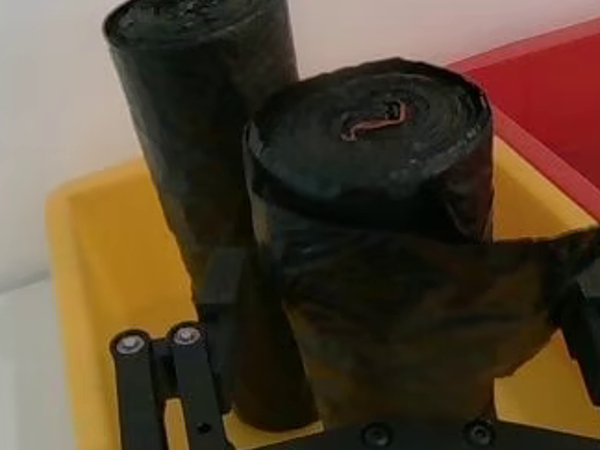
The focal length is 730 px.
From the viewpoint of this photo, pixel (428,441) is 121 mm away.
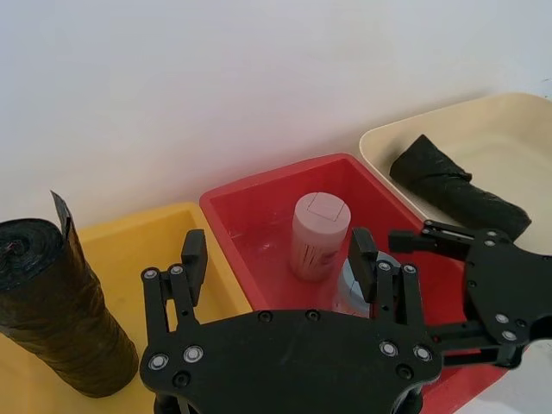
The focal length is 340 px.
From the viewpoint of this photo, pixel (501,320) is 163 mm away.
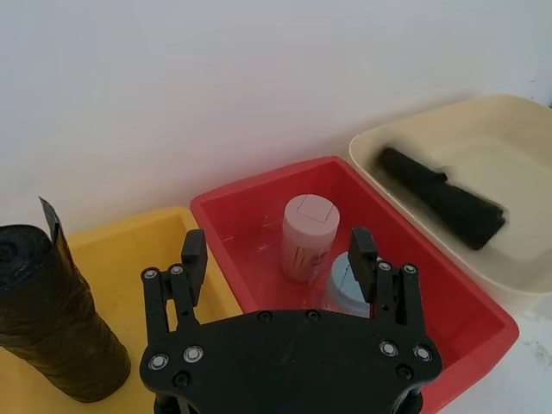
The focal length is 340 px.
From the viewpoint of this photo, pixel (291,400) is 95 mm away.
